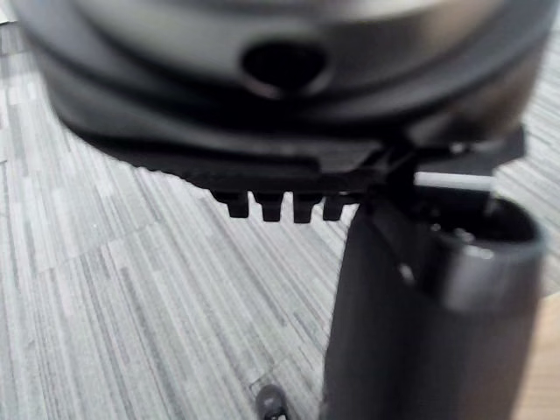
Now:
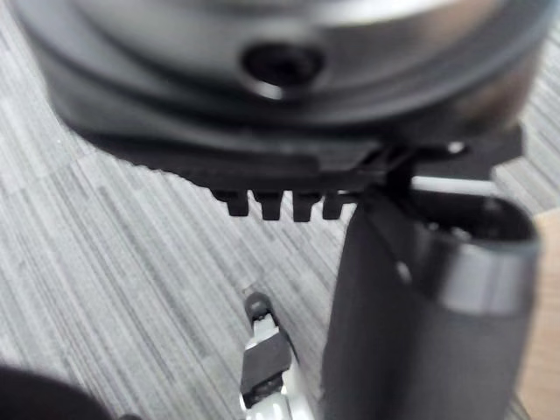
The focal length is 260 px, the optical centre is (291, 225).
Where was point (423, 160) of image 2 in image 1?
on the gripper
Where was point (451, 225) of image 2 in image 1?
on the gripper
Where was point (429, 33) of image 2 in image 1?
on the gripper
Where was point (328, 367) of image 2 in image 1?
on the gripper
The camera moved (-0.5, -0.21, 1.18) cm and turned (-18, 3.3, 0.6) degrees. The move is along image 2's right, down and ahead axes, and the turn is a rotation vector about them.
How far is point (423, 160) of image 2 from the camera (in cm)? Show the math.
Same point in image 1: it moves with the camera, so can't triangulate
Depth by eye ≈ 4.4 cm
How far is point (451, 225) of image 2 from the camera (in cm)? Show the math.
Same point in image 1: it moves with the camera, so can't triangulate
Depth by eye ≈ 4.5 cm
